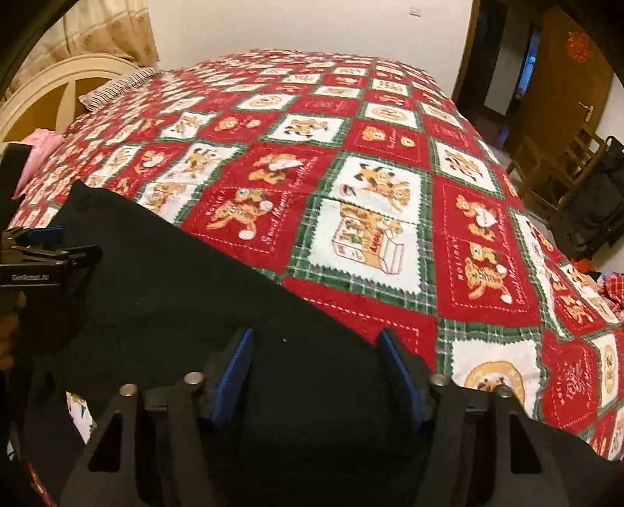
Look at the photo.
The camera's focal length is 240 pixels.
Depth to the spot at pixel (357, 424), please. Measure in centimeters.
approximately 9.0 centimetres
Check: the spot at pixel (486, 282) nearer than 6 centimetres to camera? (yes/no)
no
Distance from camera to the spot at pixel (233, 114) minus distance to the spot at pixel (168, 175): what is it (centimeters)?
approximately 7.6 centimetres
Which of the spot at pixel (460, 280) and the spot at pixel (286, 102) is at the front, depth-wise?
the spot at pixel (460, 280)
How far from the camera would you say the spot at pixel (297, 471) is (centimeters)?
approximately 7.6 centimetres
